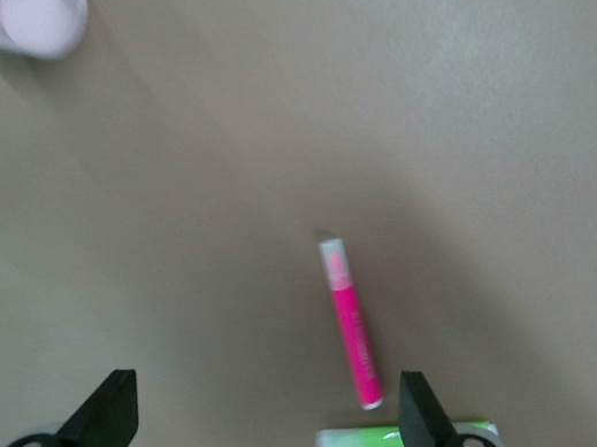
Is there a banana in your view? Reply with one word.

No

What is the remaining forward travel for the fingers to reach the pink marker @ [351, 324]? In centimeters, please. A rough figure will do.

Roughly 16 cm

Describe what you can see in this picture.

A bright pink marker lies on a plain greyish-beige surface, with a rounded whitish object at the top left corner, a green and white item at the bottom edge, and my two black gripper fingers at the bottom.

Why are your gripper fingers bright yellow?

My gripper fingers aren't yellow; they're black.

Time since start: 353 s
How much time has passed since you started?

353 seconds have passed since I started.

